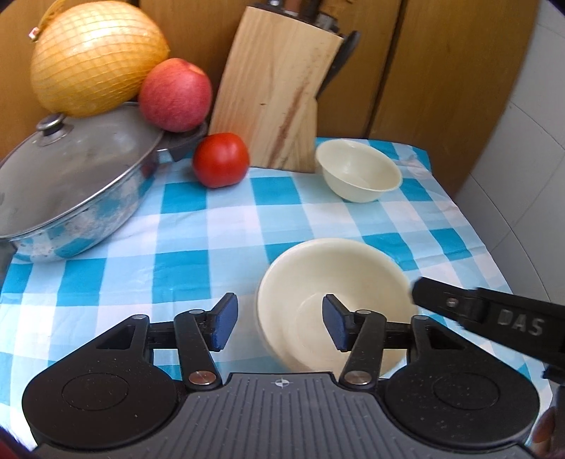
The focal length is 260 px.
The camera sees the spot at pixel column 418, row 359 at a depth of 0.064 m.
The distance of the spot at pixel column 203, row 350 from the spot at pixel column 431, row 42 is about 0.507 m.
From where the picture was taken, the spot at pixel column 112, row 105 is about 0.223 m away.
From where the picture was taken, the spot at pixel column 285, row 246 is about 0.271 m away.
